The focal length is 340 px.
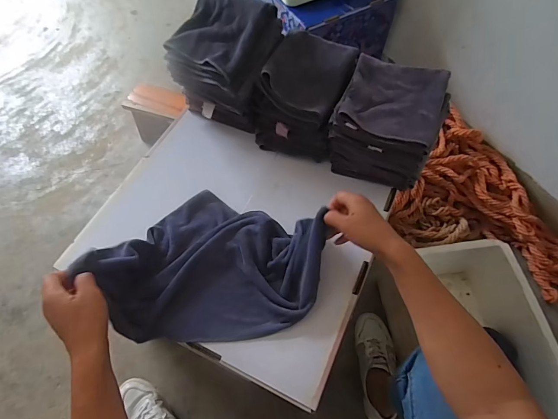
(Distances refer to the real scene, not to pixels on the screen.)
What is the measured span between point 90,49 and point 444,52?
151.7cm

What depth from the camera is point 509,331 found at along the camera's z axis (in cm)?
81.1

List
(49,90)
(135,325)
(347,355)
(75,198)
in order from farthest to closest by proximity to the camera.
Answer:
(49,90) > (75,198) > (347,355) > (135,325)

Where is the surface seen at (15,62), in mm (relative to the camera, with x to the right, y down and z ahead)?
(-1203, -673, 1563)

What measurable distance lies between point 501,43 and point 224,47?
0.839 metres

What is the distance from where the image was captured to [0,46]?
64.27 inches

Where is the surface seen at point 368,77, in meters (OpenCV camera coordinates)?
(0.162, -0.239, 0.619)

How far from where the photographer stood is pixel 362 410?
0.813 metres

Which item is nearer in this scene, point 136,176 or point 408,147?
point 408,147

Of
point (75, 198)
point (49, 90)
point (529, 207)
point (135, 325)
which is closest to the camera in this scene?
point (135, 325)

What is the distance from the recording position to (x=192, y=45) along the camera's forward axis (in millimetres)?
629

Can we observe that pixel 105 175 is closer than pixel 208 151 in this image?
No

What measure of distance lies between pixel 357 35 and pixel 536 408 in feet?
3.556

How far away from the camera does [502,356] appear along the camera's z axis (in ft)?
1.239

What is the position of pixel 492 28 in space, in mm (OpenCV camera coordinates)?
(603, -511, 967)

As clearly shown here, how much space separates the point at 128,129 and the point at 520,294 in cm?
135.0

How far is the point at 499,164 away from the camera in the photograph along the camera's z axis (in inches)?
40.84

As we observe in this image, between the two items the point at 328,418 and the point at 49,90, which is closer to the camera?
the point at 328,418

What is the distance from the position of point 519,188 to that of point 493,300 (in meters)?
0.342

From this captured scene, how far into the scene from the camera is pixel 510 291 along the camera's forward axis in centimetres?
80.5

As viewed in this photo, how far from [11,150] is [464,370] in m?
1.556

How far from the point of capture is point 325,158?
697 millimetres

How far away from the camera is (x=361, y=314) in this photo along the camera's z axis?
93.6 cm
